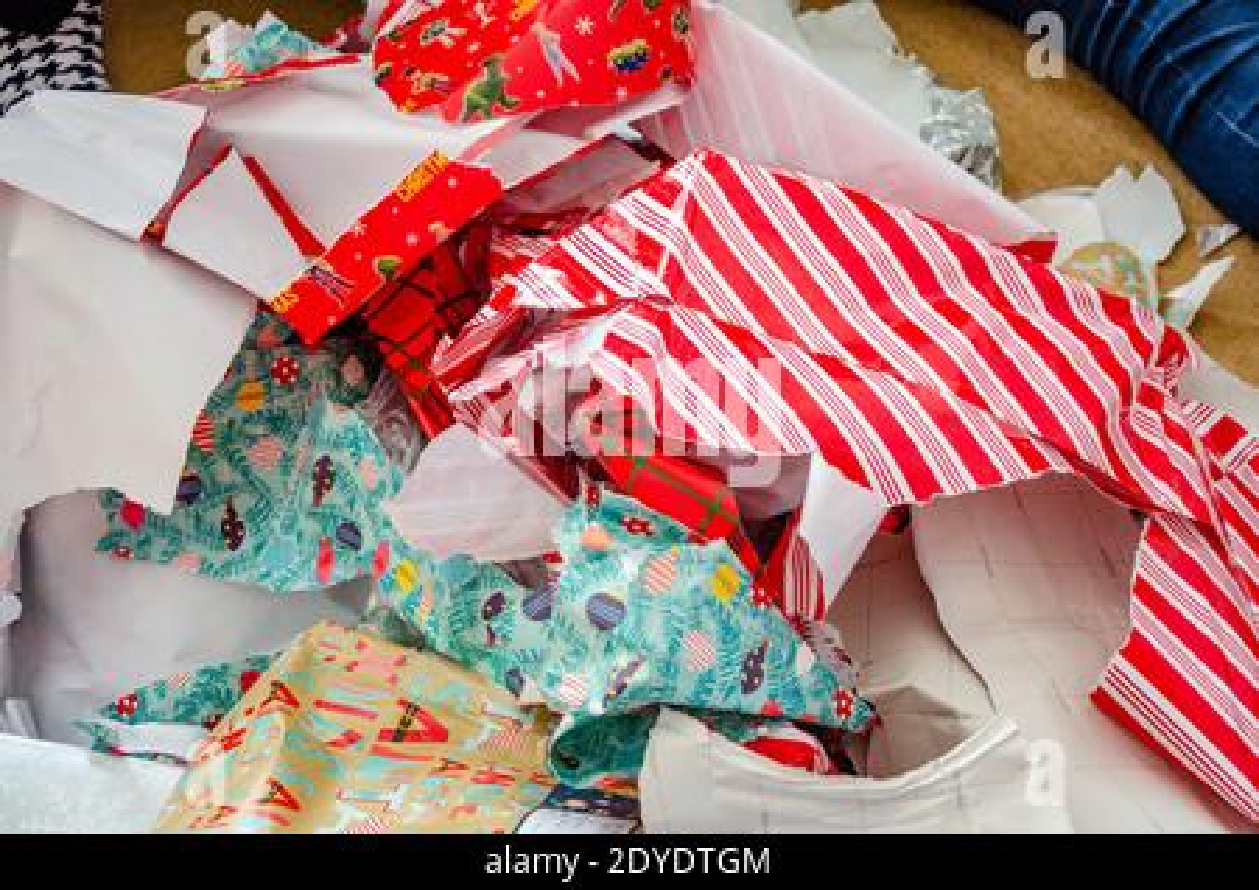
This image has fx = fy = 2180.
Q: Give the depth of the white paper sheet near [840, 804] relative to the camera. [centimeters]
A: roughly 115.6 cm
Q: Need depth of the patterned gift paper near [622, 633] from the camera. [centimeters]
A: roughly 118.7 cm
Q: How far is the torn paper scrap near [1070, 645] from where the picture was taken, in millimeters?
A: roughly 1276 mm
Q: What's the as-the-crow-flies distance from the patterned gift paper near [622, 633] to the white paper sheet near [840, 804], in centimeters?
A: roughly 14.9 cm
